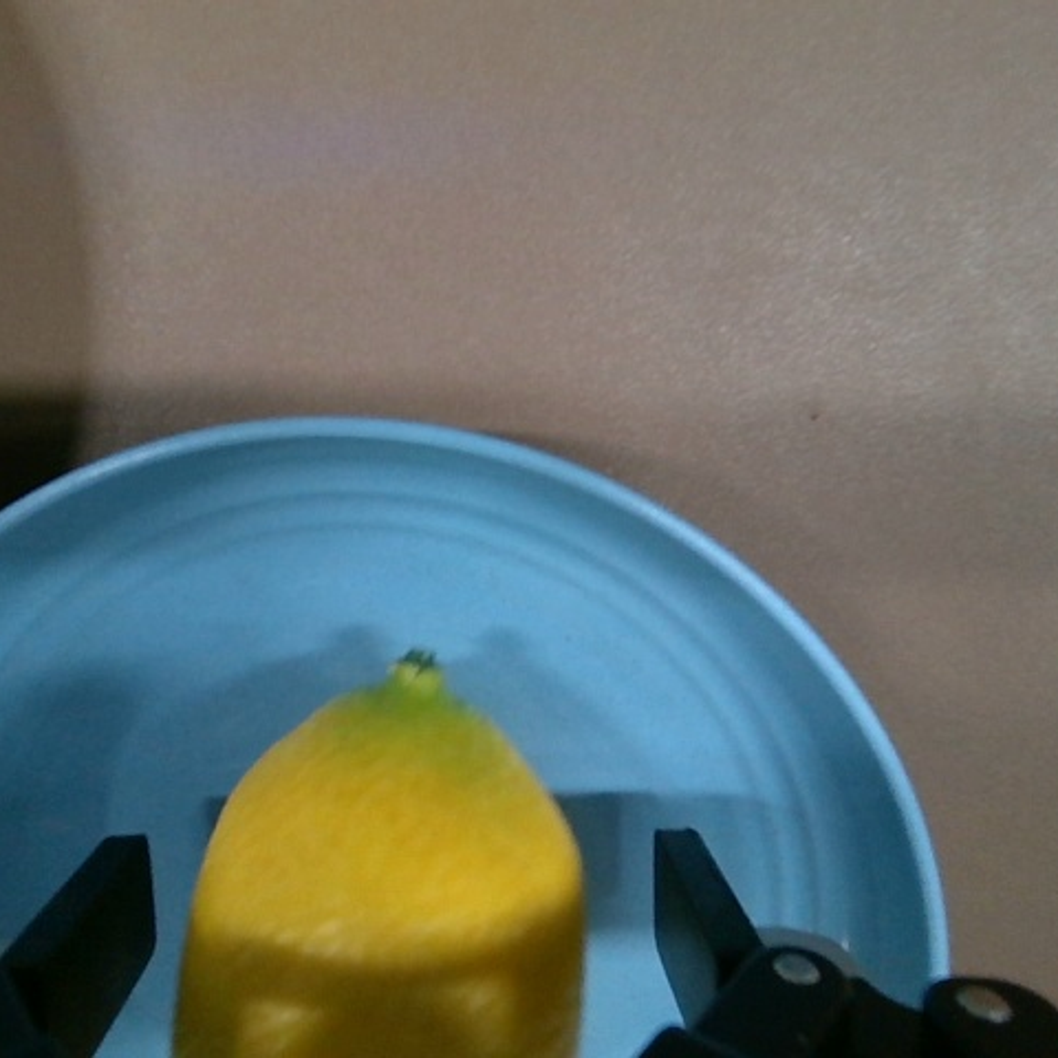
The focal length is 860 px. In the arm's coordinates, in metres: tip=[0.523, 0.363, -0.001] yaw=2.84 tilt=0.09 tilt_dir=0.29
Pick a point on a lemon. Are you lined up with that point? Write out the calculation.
Lemon: pixel (391, 898)
Going straight down, the gripper lands at: (408, 828)
Error right in the picture ≈ 0.006 m
Error up in the picture ≈ 0.022 m (measured parallel to the ground, though from here the point appears below the landing spot)
Picture right, in the arm's axes = (cos(yaw), sin(yaw)) = (cos(2.84), sin(2.84)) = (-0.955, 0.297)
Picture up, in the arm's axes = (-sin(yaw), cos(yaw)) = (-0.297, -0.955)
Move = error right * picture right + error up * picture up = 0.006 * (-0.955, 0.297) + 0.022 * (-0.297, -0.955) = (-0.012, -0.019) m
Target = tip + move = (0.523, 0.363) + (-0.012, -0.019) = (0.511, 0.344) m
Distance to move = sqrt((-0.012)^2 + (-0.019)^2) = 0.022 m
Lined up (within 0.02 m)? 0.022 >= 0.02, so no
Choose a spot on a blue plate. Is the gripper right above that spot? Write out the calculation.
Blue plate: pixel (82, 677)
Going straight down, the gripper lands at: (408, 828)
Error right in the picture ≈ -0.059 m
Error up in the picture ≈ 0.034 m
Picture right, in the arm's axes = (cos(yaw), sin(yaw)) = (cos(2.84), sin(2.84)) = (-0.955, 0.297)
Picture up, in the arm's axes = (-sin(yaw), cos(yaw)) = (-0.297, -0.955)
Move = error right * picture right + error up * picture up = -0.059 * (-0.955, 0.297) + 0.034 * (-0.297, -0.955) = (0.046, -0.050) m
Target = tip + move = (0.523, 0.363) + (0.046, -0.050) = (0.569, 0.313) m
Distance to move = sqrt(0.046^2 + (-0.050)^2) = 0.068 m
Lined up (within 0.02 m)? 0.068 >= 0.02, so no
